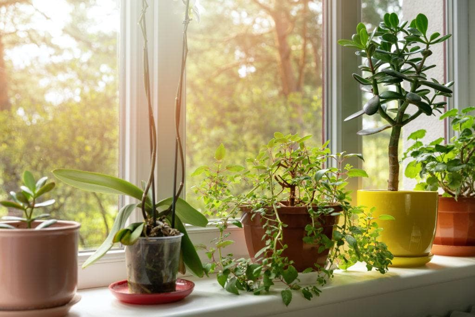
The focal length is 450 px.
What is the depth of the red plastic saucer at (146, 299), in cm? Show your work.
Edges: (108, 288), (194, 286)
Actual size ~ 17.9 cm
Size in pixels = sqrt((194 - 108)**2 + (288 - 286)**2) = 86 px
Distance = focal length * actual size / size in pixels = 450 * 17.9 / 86 = 93.7 cm
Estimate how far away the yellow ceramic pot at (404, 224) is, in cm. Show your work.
Edges: (356, 200), (438, 200)
Actual size ~ 24.2 cm
Size in pixels = 438 - 356 = 82 px
Distance = focal length * actual size / size in pixels = 450 * 24.2 / 82 = 132.8 cm
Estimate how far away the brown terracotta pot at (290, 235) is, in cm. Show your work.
Edges: (240, 207), (332, 233)
Actual size ~ 23.0 cm
Size in pixels = sqrt((332 - 240)**2 + (233 - 207)**2) = 96 px
Distance = focal length * actual size / size in pixels = 450 * 23.0 / 96 = 107.8 cm
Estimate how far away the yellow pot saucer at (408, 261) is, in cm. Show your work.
Edges: (391, 263), (431, 260)
Actual size ~ 11.9 cm
Size in pixels = sqrt((431 - 391)**2 + (263 - 260)**2) = 40 px
Distance = focal length * actual size / size in pixels = 450 * 11.9 / 40 = 133.9 cm
